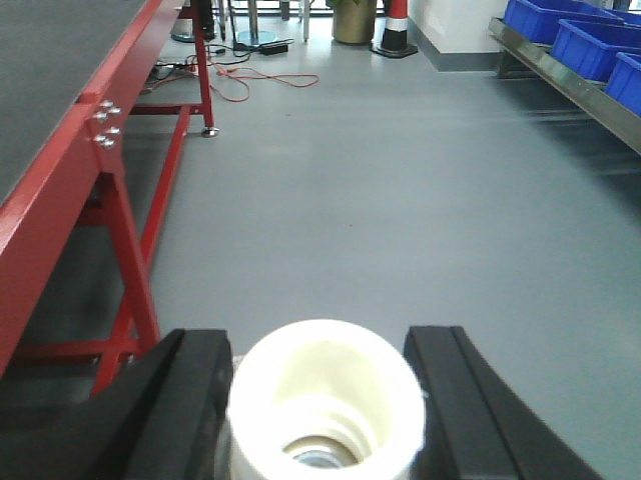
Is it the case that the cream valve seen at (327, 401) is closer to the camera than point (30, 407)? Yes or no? yes
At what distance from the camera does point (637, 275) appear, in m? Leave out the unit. 1.598
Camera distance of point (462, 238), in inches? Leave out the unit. 72.5
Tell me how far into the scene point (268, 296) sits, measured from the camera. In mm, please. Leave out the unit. 1609
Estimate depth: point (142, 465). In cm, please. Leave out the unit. 8.3
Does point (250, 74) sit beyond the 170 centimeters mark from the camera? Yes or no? yes
